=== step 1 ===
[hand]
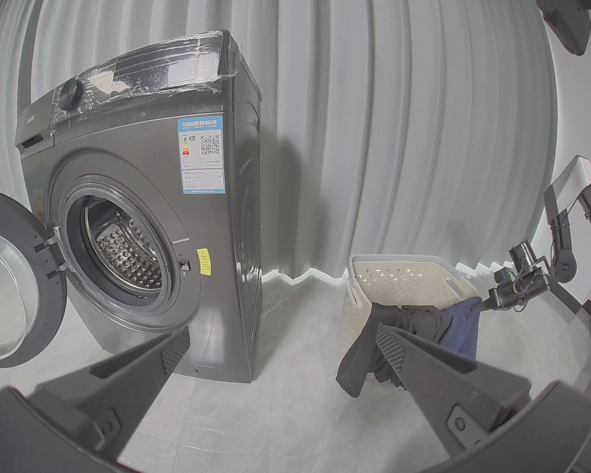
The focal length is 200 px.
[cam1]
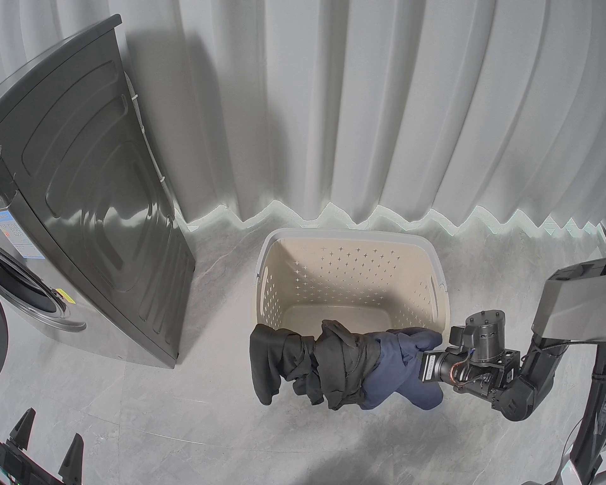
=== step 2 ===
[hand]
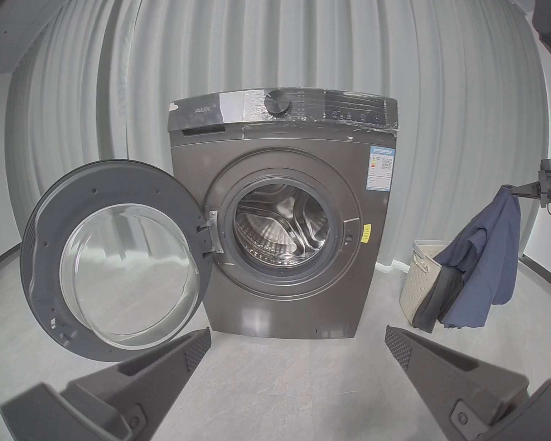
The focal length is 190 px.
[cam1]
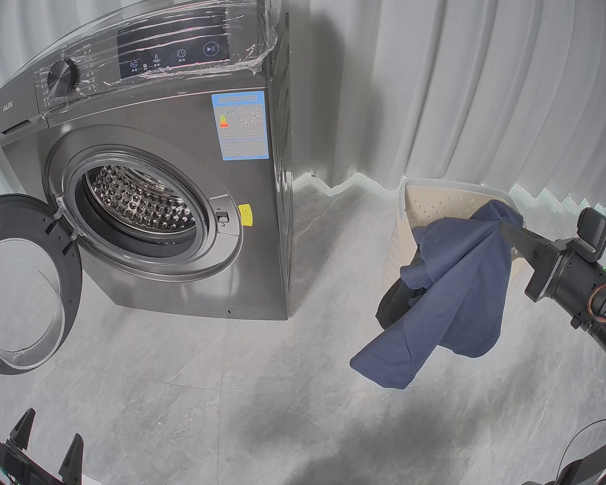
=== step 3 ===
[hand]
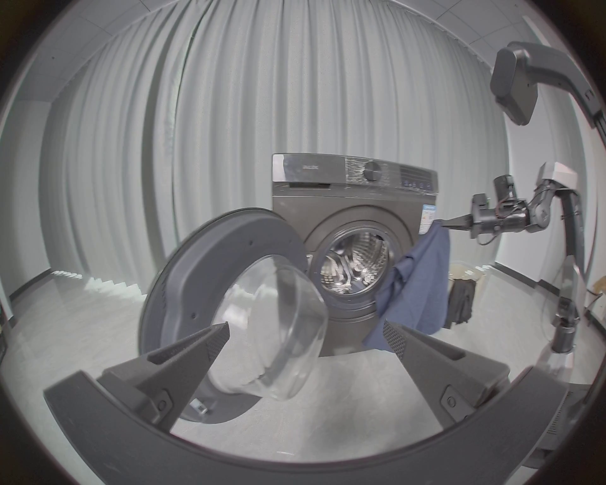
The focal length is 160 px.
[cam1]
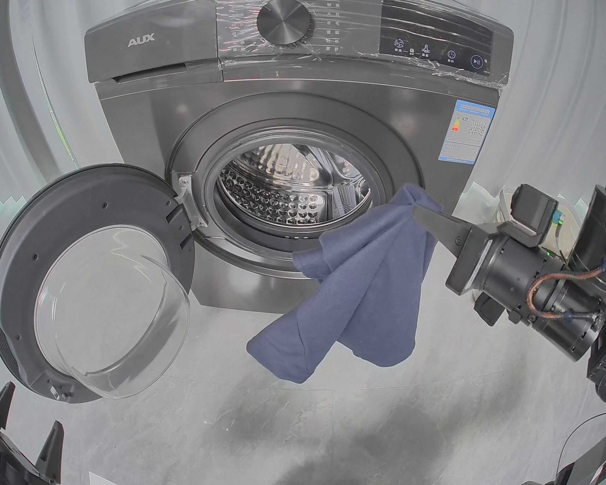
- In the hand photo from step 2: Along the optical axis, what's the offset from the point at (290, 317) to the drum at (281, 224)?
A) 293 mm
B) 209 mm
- B)
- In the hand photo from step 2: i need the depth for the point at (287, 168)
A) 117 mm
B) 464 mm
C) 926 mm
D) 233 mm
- B)
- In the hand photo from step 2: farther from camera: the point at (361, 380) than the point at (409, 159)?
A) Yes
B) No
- B)
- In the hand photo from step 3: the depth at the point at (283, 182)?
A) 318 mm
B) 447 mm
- B)
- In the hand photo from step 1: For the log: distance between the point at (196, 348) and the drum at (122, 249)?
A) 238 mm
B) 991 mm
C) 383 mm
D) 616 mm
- C)
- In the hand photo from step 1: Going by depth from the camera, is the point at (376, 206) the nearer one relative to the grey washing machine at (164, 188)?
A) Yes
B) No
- B)
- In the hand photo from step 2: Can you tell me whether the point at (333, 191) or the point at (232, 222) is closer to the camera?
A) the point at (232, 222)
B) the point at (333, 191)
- B)
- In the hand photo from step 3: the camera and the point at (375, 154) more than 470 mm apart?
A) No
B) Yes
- B)
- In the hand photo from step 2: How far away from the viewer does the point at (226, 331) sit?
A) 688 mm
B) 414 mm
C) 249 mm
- A)
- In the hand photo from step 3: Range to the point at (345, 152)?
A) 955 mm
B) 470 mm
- A)
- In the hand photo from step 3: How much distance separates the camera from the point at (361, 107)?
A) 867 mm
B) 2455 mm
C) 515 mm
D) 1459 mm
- A)
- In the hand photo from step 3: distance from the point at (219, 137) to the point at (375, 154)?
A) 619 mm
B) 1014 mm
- B)
